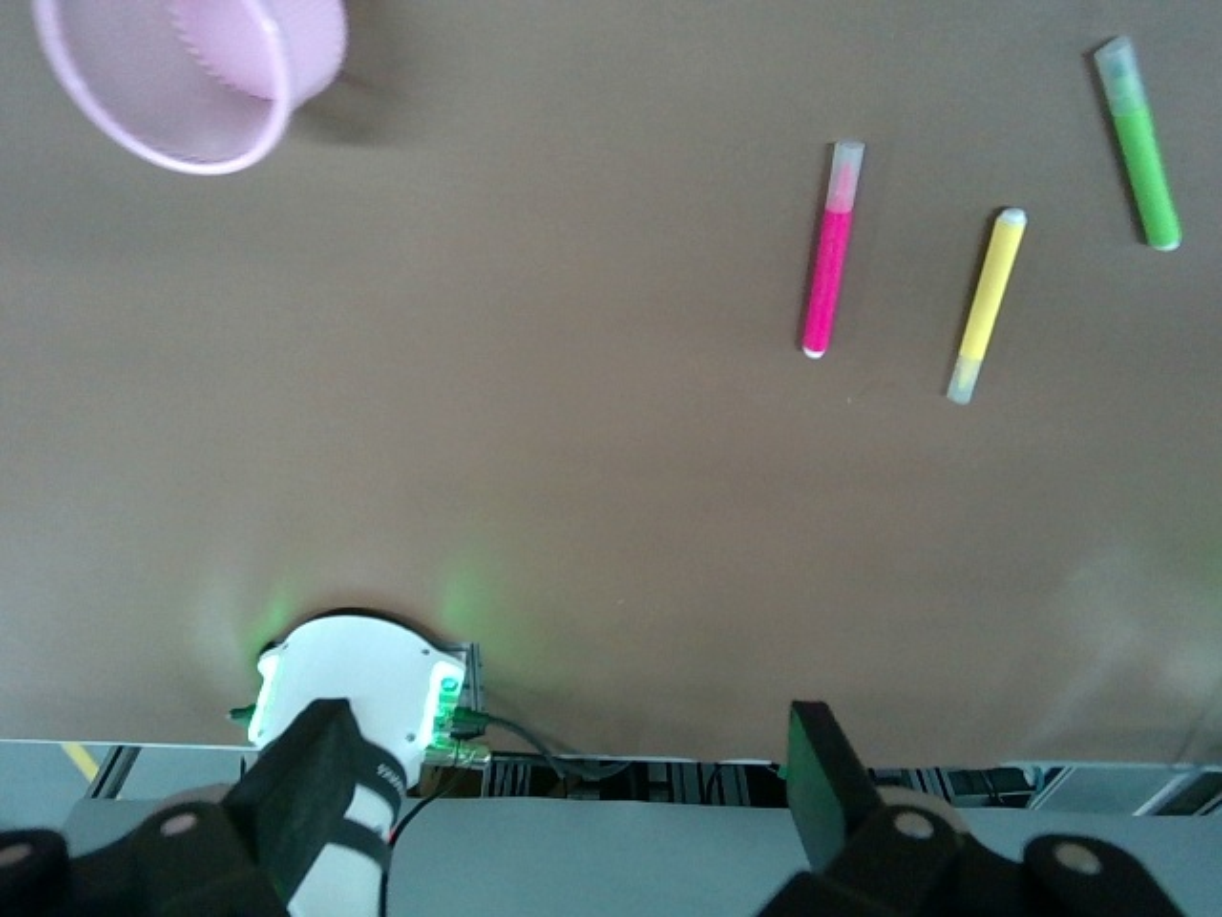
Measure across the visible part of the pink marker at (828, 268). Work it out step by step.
Physical size ~ 13.1 cm
Edges: (813, 358), (851, 141)
Size in the image = sqrt((851 - 813)**2 + (358 - 141)**2) = 220 px
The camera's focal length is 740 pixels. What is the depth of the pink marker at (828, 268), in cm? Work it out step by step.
Depth = focal length * physical size / size in the image = 740 * 13.1 / 220 = 44.1 cm
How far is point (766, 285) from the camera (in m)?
0.456
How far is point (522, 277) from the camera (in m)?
0.450
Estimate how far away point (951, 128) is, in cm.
39.9
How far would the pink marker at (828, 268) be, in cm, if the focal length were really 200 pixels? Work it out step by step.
Depth = focal length * physical size / size in the image = 200 * 13.1 / 220 = 11.9 cm
